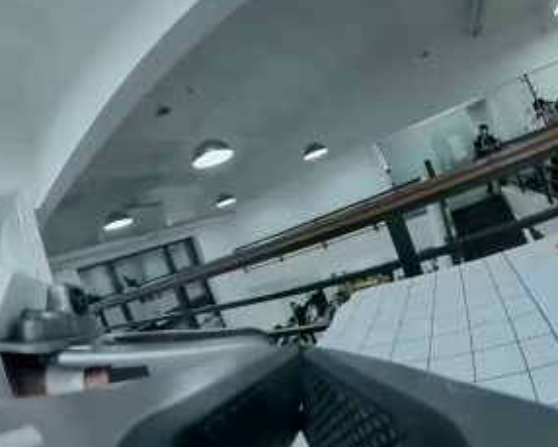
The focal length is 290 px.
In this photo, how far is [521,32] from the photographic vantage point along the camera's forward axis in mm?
3168

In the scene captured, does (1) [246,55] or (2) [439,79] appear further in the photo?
(2) [439,79]

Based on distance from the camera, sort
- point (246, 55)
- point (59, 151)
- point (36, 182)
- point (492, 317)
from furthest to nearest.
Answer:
point (246, 55) → point (36, 182) → point (59, 151) → point (492, 317)

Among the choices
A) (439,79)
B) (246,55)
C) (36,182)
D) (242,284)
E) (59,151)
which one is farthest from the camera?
(242,284)

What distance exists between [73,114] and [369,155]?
4616mm

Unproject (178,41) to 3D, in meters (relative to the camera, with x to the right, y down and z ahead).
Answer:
(-0.488, -0.847, 1.206)

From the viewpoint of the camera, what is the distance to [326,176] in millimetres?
5420

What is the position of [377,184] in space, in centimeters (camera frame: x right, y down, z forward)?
(179.2, -70.4, 508.8)

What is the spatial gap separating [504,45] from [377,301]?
5.25m

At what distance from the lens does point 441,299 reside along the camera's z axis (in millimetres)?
536

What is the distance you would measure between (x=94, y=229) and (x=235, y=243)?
2.70 meters

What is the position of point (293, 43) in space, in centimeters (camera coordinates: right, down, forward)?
(14.6, -208.8, 304.1)

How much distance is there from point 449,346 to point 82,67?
7.397 ft

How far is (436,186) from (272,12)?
2.63m

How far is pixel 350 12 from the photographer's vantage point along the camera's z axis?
274.2cm

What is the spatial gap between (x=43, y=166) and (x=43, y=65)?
85.5cm

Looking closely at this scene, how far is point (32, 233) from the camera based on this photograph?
229.8cm

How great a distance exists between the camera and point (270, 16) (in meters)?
2.50

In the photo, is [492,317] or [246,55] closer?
[492,317]

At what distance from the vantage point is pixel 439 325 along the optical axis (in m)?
0.45

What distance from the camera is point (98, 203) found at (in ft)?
15.04

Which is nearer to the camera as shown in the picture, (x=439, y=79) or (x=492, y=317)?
(x=492, y=317)

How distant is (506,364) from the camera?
0.28m
